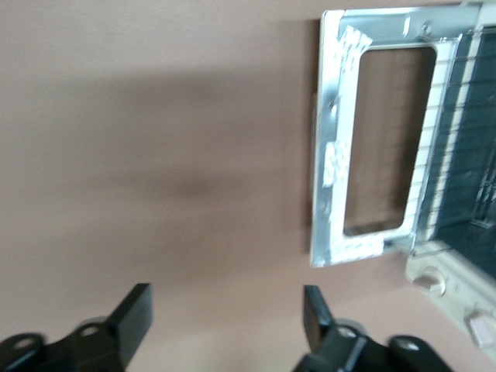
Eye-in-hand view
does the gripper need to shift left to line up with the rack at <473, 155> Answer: No.
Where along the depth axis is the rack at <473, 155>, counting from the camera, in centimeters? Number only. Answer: 37.0
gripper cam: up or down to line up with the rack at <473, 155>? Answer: up
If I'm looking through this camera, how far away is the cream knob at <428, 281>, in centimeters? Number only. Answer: 39.6
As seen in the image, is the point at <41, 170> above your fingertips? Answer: Yes.
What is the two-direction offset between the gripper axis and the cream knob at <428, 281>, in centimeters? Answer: right 24.5 / down 10.4
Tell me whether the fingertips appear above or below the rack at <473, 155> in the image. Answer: Below.
